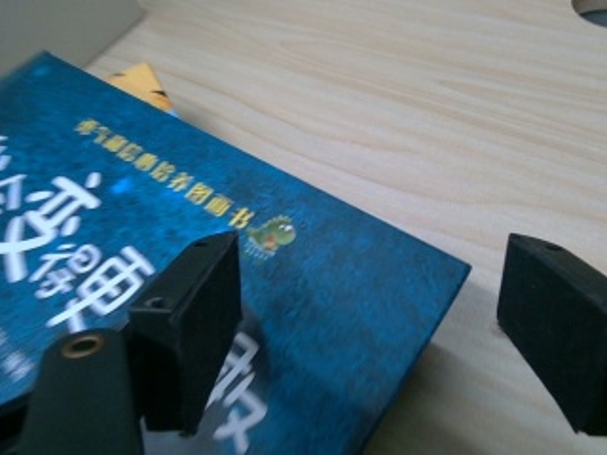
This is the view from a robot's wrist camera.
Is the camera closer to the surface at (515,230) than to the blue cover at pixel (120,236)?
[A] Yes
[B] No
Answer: B
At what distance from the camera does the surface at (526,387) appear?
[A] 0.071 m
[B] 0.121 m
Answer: B
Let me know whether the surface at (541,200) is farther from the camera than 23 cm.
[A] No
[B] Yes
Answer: A
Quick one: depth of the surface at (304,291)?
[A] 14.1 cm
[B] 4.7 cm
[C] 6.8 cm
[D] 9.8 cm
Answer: D
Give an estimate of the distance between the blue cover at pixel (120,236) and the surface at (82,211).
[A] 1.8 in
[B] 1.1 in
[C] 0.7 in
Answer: C
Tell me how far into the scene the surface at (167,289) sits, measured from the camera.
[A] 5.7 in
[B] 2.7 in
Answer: B
